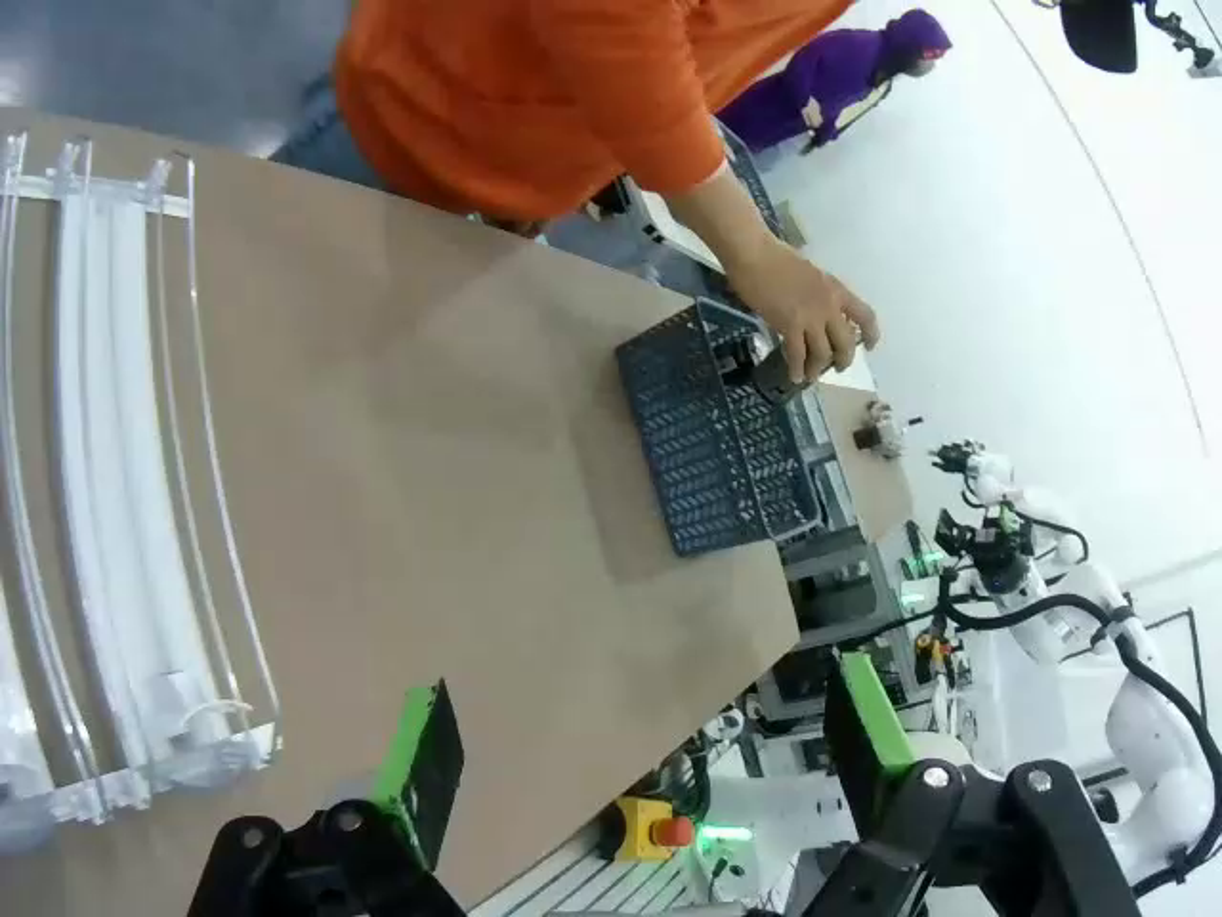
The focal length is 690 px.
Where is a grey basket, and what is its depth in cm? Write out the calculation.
Location: (732, 482)
Opposite edges: (680, 314), (751, 542)
Size in the image = √((751 − 680)² + (542 − 314)²) = 239 px
Real size ≈ 27.7 cm
Distance = focal length × real size ÷ size in the image = 690 × 27.7 ÷ 239 = 80.0 cm
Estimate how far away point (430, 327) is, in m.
0.585
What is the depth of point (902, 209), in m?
3.766
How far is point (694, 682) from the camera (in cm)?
78.3
